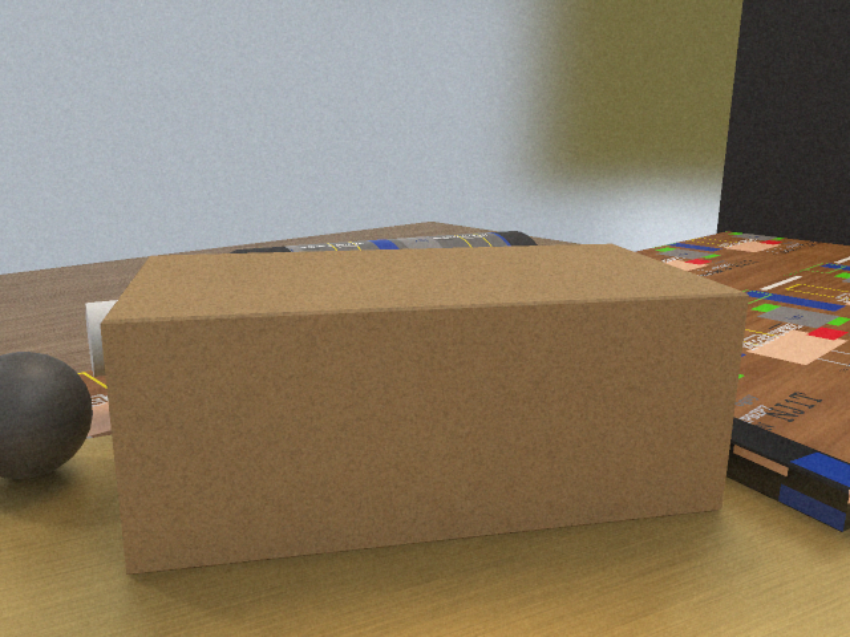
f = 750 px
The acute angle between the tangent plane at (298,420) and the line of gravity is 0 degrees.
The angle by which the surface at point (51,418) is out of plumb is 12 degrees.
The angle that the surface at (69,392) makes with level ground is 62 degrees.
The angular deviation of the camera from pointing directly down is 75 degrees.
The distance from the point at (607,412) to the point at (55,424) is 17.5 centimeters.
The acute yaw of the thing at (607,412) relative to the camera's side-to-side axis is 12 degrees.
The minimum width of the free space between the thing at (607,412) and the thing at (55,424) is 2.1 centimeters.
